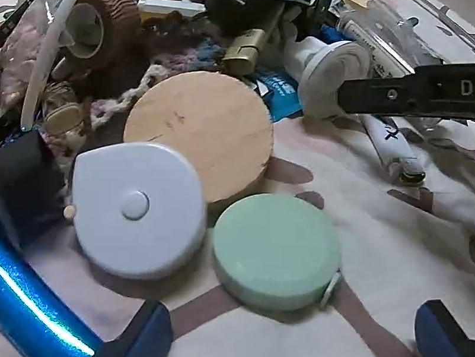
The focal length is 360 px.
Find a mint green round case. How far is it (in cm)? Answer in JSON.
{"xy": [277, 254], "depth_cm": 12.1}
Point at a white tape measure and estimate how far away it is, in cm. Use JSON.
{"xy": [138, 209], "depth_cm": 11.3}
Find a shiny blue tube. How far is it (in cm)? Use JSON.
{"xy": [21, 286], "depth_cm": 9.0}
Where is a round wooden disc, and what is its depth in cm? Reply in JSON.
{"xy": [200, 134], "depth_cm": 13.9}
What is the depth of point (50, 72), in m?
0.153
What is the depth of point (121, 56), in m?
0.142
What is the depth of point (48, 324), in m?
0.088
